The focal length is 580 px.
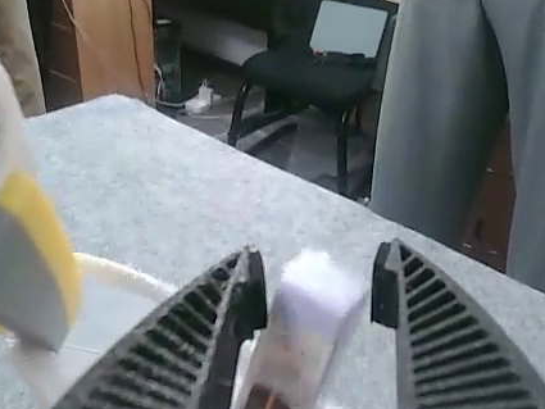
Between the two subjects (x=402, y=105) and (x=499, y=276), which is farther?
(x=402, y=105)

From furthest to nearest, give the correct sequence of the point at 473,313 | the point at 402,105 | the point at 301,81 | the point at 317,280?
1. the point at 301,81
2. the point at 402,105
3. the point at 317,280
4. the point at 473,313

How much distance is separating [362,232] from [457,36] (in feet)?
1.019

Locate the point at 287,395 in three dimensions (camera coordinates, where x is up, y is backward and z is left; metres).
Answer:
(-0.049, -0.152, -0.004)

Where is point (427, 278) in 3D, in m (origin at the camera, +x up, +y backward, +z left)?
(-0.016, -0.120, -0.032)

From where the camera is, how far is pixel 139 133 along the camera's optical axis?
70.1 cm

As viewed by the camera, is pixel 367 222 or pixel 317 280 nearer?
pixel 317 280

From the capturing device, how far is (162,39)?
6.591 ft

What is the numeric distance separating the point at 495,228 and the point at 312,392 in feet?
3.713

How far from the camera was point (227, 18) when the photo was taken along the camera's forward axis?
2166 millimetres

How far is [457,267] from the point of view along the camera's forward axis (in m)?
0.530

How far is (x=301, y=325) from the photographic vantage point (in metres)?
0.145

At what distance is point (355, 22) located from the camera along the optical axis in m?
1.645

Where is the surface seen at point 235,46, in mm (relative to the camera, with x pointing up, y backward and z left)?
(598, -2202, 141)

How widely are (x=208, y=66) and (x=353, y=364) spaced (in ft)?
6.869

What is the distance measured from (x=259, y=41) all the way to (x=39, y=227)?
2102 mm

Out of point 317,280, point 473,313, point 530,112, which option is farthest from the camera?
point 530,112

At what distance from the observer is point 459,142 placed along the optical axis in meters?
0.790

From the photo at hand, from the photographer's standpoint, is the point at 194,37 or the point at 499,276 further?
the point at 194,37

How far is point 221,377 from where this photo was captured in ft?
0.345

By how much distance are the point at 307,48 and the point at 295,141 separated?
0.372 meters

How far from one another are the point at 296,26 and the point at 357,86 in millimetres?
360

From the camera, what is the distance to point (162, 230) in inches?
21.24
